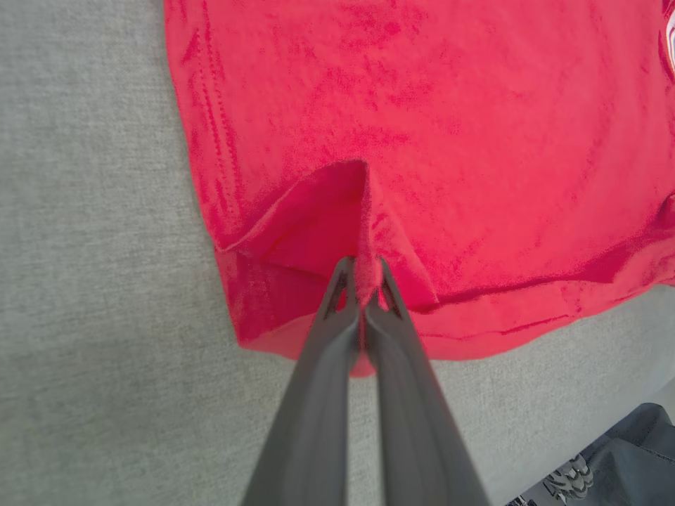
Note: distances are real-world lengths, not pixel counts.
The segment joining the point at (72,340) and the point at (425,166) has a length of 0.159 m.
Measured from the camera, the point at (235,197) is 0.137 m away.
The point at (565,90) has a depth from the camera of 0.203 m.
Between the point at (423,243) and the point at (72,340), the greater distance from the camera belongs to the point at (423,243).
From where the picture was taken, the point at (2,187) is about 0.117 m away.
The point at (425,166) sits 0.168 m from the camera.
